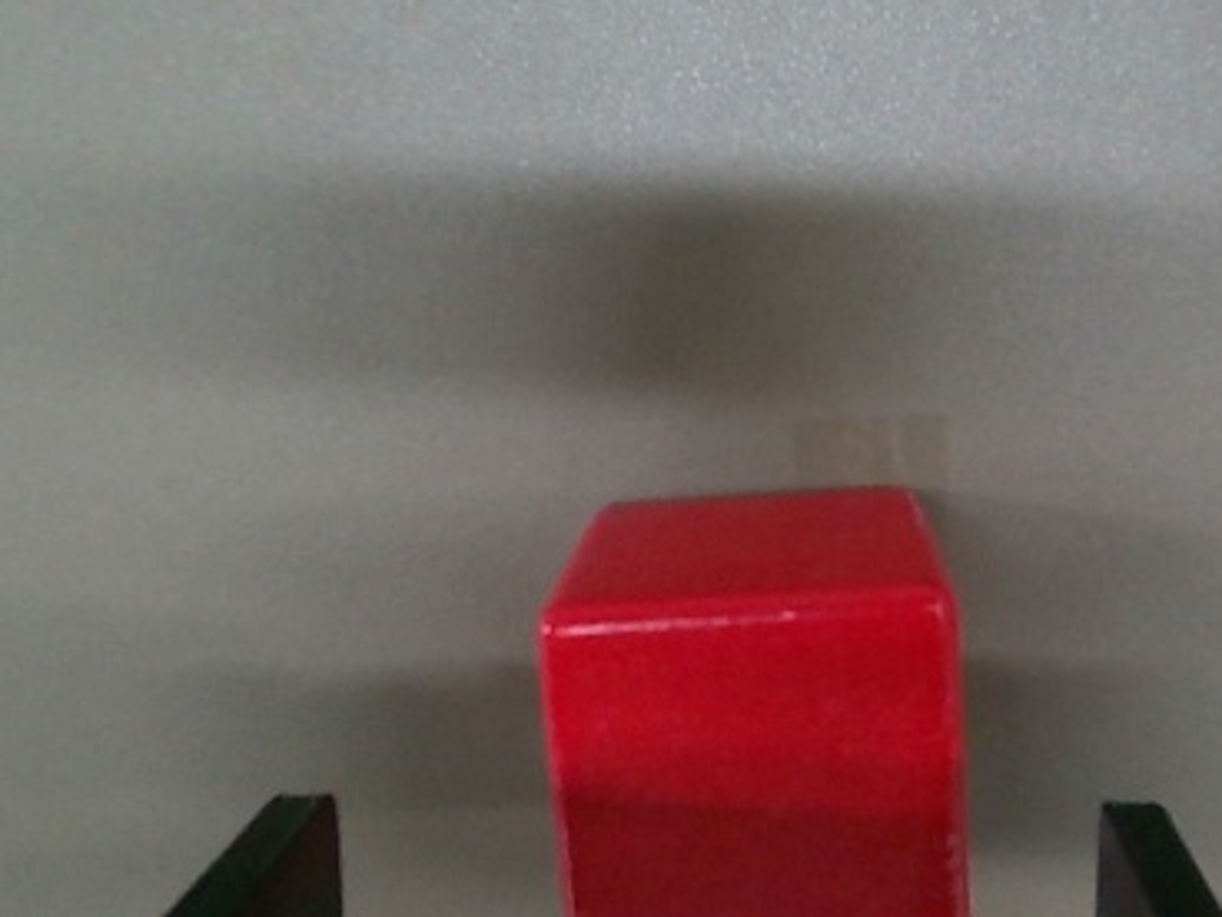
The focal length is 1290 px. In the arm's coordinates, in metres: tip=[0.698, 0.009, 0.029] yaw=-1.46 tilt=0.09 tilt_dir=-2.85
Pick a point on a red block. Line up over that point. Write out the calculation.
Red block: at (752, 696)
Going straight down, the gripper lands at: (723, 830)
Gap right in the image ≈ 0.004 m
Gap up in the image ≈ 0.021 m
Image right, in the arm's axes = (cos(yaw), sin(yaw)) = (cos(-1.46), sin(-1.46)) = (0.111, -0.994)
Image up, in the arm's axes = (-sin(yaw), cos(yaw)) = (0.994, 0.111)
Move = gap right × image right + gap up × image up = 0.004 × (0.111, -0.994) + 0.021 × (0.994, 0.111) = (0.021, -0.002) m
New position = tip + move = (0.698, 0.009) + (0.021, -0.002) = (0.719, 0.007) m
Distance to move = √(0.021² + (-0.002)²) = 0.021 m
Already lined up (within 0.02 m)? 0.021 ≥ 0.02, so no
